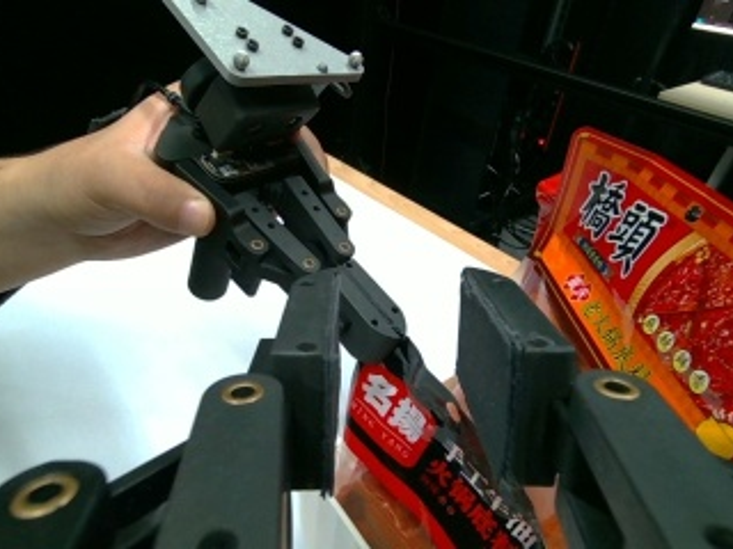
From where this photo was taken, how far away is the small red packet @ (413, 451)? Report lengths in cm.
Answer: The small red packet @ (413, 451) sits about 19.1 centimetres away.
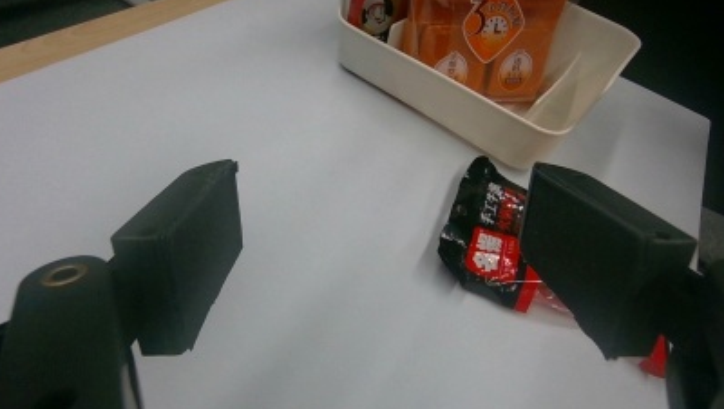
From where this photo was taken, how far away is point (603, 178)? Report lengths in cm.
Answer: Point (603, 178) sits about 35.5 centimetres away.
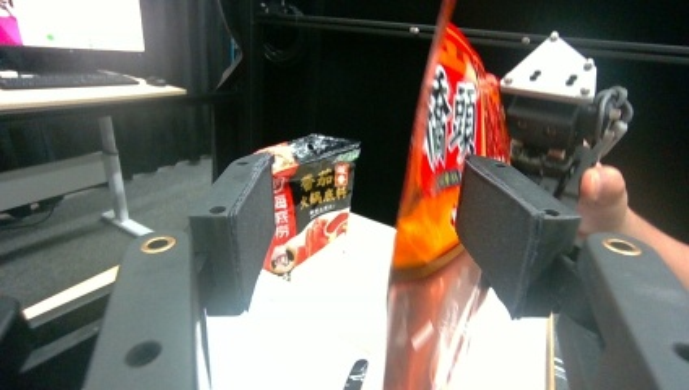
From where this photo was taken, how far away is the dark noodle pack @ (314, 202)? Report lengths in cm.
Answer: The dark noodle pack @ (314, 202) sits about 46.2 centimetres away.
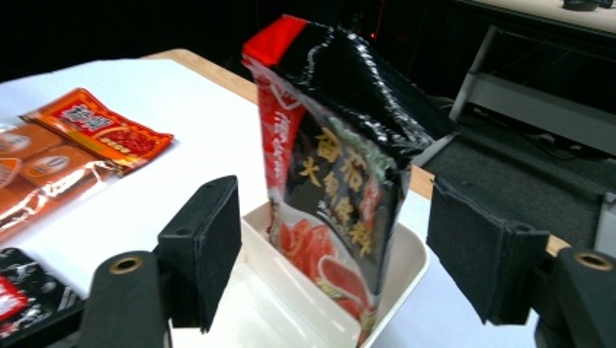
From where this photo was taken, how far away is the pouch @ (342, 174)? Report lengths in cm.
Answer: The pouch @ (342, 174) sits about 17.1 centimetres away.
